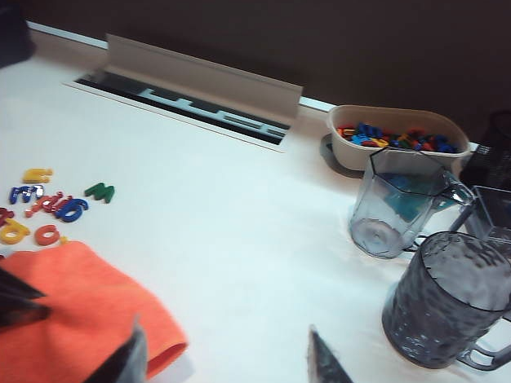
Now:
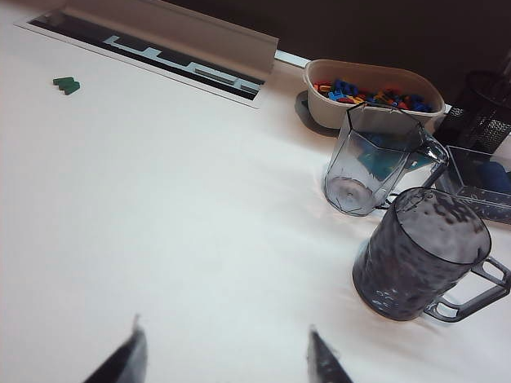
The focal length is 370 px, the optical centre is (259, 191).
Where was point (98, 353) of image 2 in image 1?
out of view
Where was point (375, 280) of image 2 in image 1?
[404, 326]
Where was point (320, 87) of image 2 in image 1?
[344, 131]
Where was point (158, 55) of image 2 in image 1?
[190, 104]
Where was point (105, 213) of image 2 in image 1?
[140, 257]
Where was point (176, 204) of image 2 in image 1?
[206, 248]
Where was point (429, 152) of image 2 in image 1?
[454, 195]
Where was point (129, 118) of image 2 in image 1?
[163, 166]
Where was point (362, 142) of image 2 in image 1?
[386, 185]
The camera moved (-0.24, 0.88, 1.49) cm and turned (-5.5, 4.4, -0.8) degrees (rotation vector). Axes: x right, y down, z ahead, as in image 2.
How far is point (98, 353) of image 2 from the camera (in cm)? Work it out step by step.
In image 1: out of view, so can't triangulate
Depth by eye ≈ 27.4 cm
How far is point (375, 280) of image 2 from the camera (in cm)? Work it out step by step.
In image 1: (404, 326)
Lens distortion: small
Corrected for the turn = (404, 326) rotated by (5.5, -4.4, 0.8) degrees = (367, 286)
Shift in x = 367 - 375 = -8 px, too small to triangulate
Depth by eye ≈ 32.1 cm
